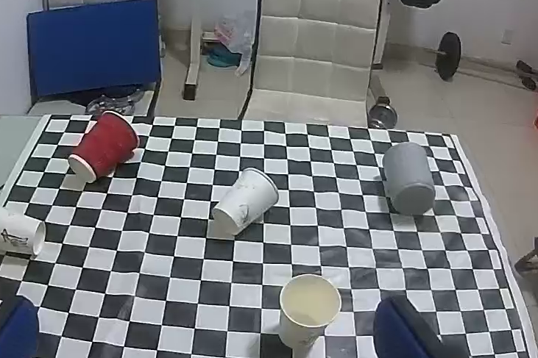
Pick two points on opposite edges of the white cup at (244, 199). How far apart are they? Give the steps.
True size: about 11.3 cm
Edge pixels: (214, 227), (269, 178)
Size in the image = sqrt((269 - 214)^2 + (227 - 178)^2) = 74 px
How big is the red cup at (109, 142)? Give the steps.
True size: about 12.6 cm
Edge pixels: (81, 176), (127, 121)
Size in the image = sqrt((127 - 81)^2 + (176 - 121)^2) = 72 px
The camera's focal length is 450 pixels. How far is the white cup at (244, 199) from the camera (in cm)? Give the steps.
Depth = focal length * true size / size in the image = 450 * 11.3 / 74 = 68.7 cm
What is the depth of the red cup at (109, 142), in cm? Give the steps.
Depth = focal length * true size / size in the image = 450 * 12.6 / 72 = 78.8 cm
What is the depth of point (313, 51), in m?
1.44
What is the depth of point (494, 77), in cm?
256.0
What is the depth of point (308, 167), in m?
0.81
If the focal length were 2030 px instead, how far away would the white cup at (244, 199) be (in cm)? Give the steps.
Depth = focal length * true size / size in the image = 2030 * 11.3 / 74 = 310.0 cm
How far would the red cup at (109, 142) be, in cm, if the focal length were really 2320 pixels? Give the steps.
Depth = focal length * true size / size in the image = 2320 * 12.6 / 72 = 406.0 cm
